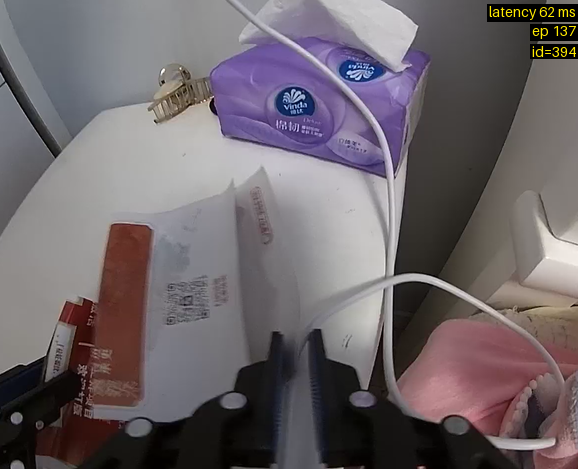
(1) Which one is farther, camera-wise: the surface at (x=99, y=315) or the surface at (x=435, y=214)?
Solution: the surface at (x=435, y=214)
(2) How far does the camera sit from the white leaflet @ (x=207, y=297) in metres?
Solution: 0.163m
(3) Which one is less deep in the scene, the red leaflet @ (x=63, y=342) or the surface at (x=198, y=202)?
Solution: the red leaflet @ (x=63, y=342)
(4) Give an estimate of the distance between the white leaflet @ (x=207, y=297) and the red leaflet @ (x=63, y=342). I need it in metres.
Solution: 0.093m
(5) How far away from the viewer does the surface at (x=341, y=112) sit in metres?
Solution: 0.186m
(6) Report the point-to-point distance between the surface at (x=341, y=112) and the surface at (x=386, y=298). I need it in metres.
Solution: 0.120m
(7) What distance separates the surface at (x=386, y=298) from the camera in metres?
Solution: 0.168m
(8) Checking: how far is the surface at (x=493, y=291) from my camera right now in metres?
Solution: 0.187m
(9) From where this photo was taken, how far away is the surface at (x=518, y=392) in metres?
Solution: 0.127m
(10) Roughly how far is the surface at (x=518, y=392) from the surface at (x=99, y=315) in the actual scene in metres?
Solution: 0.255m
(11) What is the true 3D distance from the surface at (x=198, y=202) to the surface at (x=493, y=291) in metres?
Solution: 0.226m
